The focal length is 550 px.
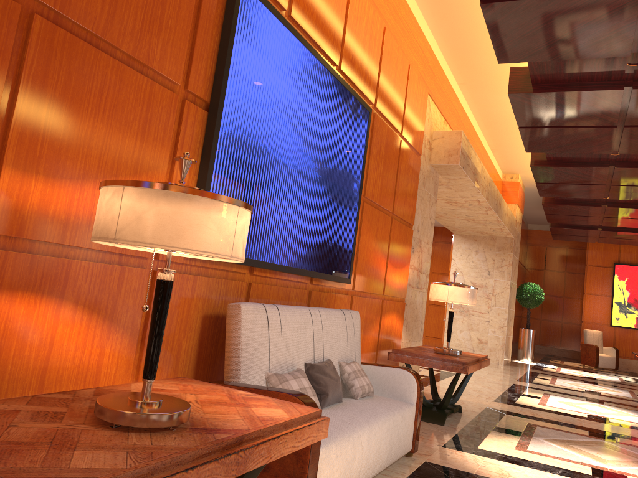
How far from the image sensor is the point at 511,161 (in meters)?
11.4

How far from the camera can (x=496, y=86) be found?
7.73 meters

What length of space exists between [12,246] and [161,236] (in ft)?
2.42

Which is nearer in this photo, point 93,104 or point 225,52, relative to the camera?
point 93,104

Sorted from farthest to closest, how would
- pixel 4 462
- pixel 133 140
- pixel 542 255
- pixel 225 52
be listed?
pixel 542 255 > pixel 225 52 > pixel 133 140 > pixel 4 462

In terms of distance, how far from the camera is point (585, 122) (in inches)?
242

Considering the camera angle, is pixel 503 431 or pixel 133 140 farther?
pixel 503 431

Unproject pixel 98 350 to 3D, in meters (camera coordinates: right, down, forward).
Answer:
(-0.87, 0.53, 2.19)

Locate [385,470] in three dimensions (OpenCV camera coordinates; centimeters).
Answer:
(41, 158, 343)

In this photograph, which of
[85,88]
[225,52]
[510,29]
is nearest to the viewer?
[85,88]

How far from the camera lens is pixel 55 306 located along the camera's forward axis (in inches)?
78.6

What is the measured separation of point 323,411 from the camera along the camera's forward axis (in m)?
2.99

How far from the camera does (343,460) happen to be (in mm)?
2612

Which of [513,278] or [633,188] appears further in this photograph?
[513,278]

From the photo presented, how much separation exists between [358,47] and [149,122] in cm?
246

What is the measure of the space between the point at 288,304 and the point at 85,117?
1.91 meters

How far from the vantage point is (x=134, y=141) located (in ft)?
7.53

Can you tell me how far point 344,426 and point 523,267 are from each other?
15976 millimetres

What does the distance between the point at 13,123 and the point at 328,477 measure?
1922 millimetres

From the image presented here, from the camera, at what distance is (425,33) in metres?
6.23

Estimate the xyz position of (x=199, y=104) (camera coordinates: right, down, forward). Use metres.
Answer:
(-0.58, -0.55, 2.69)

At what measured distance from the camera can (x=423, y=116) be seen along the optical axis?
6.19 meters

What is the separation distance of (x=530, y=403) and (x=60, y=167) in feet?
21.8
